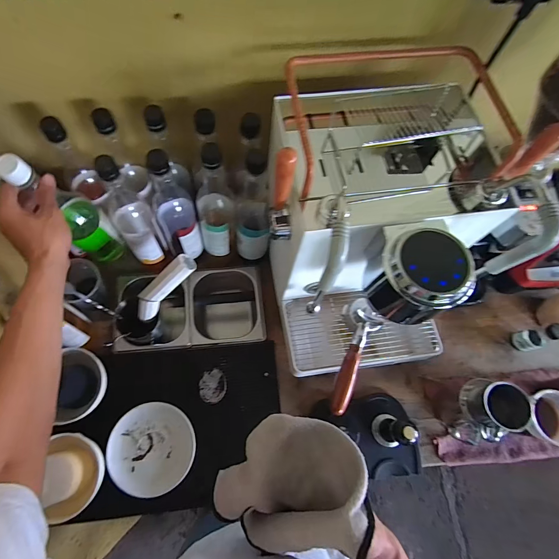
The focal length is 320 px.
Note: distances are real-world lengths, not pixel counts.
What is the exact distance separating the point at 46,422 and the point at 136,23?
51.7cm

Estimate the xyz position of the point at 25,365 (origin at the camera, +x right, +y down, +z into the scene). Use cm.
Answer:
(-26.0, 8.8, 29.8)

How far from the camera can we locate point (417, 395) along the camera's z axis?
2.135 feet

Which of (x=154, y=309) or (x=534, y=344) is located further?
(x=534, y=344)

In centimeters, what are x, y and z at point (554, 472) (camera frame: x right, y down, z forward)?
(102.6, 73.1, 125.1)

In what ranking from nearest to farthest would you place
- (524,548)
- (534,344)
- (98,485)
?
(98,485) → (534,344) → (524,548)

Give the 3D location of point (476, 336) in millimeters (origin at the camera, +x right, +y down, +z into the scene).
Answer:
(413, 126, 711)

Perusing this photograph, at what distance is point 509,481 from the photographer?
51.14 inches

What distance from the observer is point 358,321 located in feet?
1.941

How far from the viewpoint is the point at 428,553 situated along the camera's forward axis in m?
1.210

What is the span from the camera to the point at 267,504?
318 mm

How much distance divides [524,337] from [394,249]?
484 millimetres

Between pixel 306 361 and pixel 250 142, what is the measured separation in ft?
1.283

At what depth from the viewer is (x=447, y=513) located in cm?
125.3

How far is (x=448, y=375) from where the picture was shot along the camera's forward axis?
2.225 ft

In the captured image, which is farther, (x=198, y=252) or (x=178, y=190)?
(x=198, y=252)

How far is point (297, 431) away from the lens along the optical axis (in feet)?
1.054

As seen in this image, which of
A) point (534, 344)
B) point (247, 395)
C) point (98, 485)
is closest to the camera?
point (98, 485)

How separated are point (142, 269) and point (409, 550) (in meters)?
1.418

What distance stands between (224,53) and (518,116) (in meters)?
0.455

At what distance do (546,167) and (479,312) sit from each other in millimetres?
309

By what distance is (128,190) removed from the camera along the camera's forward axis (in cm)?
57.2

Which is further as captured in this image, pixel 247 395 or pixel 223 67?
pixel 247 395
